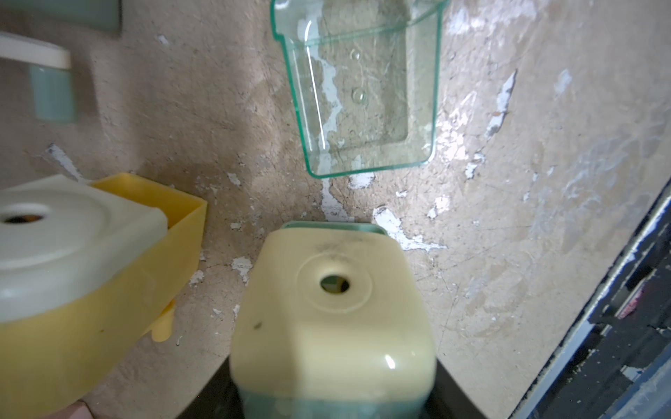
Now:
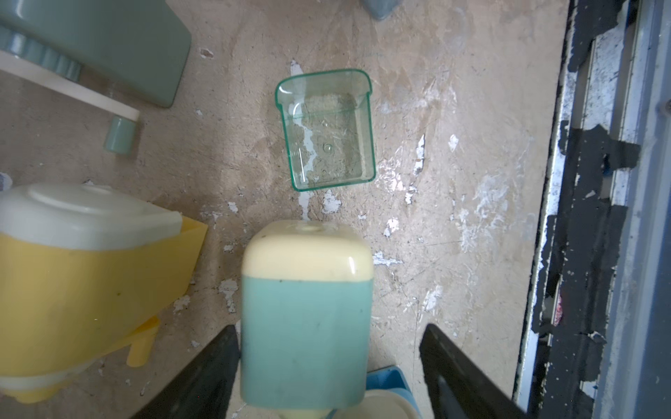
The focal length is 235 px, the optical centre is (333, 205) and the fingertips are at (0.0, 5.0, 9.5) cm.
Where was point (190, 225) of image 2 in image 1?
[182, 212]
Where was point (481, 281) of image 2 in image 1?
[542, 270]
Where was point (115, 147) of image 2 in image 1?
[52, 114]
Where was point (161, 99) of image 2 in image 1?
[97, 22]
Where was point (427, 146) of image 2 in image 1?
[515, 91]
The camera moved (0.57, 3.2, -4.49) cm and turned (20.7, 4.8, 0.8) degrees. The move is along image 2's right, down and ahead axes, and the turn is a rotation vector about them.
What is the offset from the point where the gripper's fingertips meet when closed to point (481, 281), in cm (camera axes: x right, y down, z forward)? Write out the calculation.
Same point in image 1: (542, 270)
Lens distortion: small
With the camera's turn undone = (542, 270) rotated by (-20.7, -4.8, -0.8) degrees = (544, 364)
Shift in y = 364 − 281 = 83 px
Pixels from centre = 364 − 205 = 159 px
Depth = (focal length × move down − pixels from centre × move ahead) ÷ shift = (235 × 3.2 − 159 × (-4.49)) ÷ 83 = (752 − (-713.91)) ÷ 83 = 1465.91 ÷ 83 = 17.7 cm
Right of the camera ≈ 11.2 cm
Down from the camera ≈ 5.3 cm
From the fingertips = (right, down, depth) − fingertips = (11.2, 5.3, 17.7) − (0.0, 5.0, 9.5) = (11.2, 0.3, 8.2) cm
Between the fingers? no
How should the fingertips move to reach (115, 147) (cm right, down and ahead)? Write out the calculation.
Same point in image 1: (52, 114)
Lens distortion: small
With the camera's turn undone = (52, 114) rotated by (-20.7, -4.8, -0.8) degrees = (22, 203)
Shift in x = 22 − 115 = -93 px
Pixels from centre = 22 − 333 = -311 px
Depth = (focal length × move right − pixels from centre × move ahead) ÷ shift = (235 × 0.57 − (-311) × (-4.49)) ÷ (-93) = (133.95 − 1396.39) ÷ (-93) = -1262.44 ÷ (-93) = 13.6 cm
Right of the camera ≈ -12.6 cm
Down from the camera ≈ -3.2 cm
From the fingertips = (right, down, depth) − fingertips = (-12.6, -3.2, 13.6) − (0.0, 5.0, 9.5) = (-12.6, -8.2, 4.1) cm
Between the fingers? no
